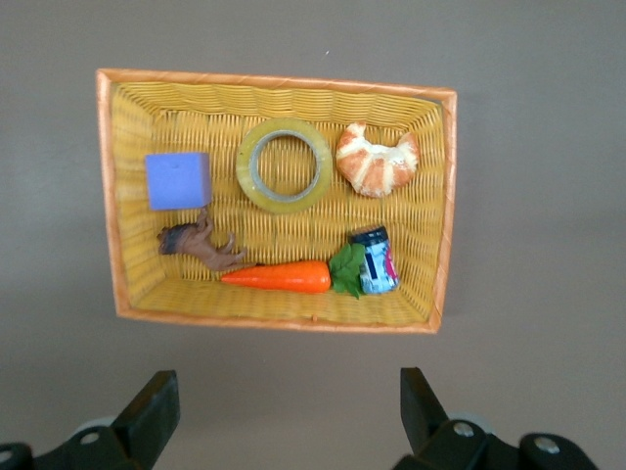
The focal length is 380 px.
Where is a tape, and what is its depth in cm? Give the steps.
Position in the image: (277, 203)
Opposite edges: (236, 165), (332, 165)
Size in pixels = 332 - 236 = 96 px
Real size: about 10.9 cm
Distance = focal length * real size / size in pixels = 380 * 10.9 / 96 = 43.1 cm
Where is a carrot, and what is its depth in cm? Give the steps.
Position in the image: (300, 276)
Opposite edges: (222, 277), (330, 277)
Size in pixels = 330 - 222 = 108 px
Real size: about 14.0 cm
Distance = focal length * real size / size in pixels = 380 * 14.0 / 108 = 49.3 cm
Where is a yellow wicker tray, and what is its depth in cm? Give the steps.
Position in the image: (151, 112)
Opposite edges: (105, 194), (453, 210)
Size in pixels = sqrt((453 - 105)^2 + (210 - 194)^2) = 348 px
Real size: about 39.1 cm
Distance = focal length * real size / size in pixels = 380 * 39.1 / 348 = 42.7 cm
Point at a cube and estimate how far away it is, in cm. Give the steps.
Position in the image: (179, 176)
Opposite edges: (148, 182), (210, 178)
Size in pixels = sqrt((210 - 148)^2 + (182 - 178)^2) = 62 px
Real size: about 6.8 cm
Distance = focal length * real size / size in pixels = 380 * 6.8 / 62 = 41.7 cm
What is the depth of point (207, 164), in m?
0.47
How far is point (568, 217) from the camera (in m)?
0.50
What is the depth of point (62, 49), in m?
0.46
